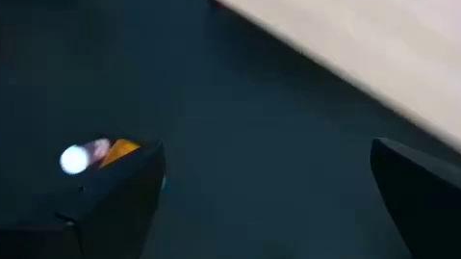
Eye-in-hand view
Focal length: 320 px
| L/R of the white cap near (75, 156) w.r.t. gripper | Left. |
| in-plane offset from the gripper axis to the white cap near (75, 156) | 21.0 cm to the left, then 13.1 cm down. |
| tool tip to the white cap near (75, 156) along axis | 22.4 cm. |
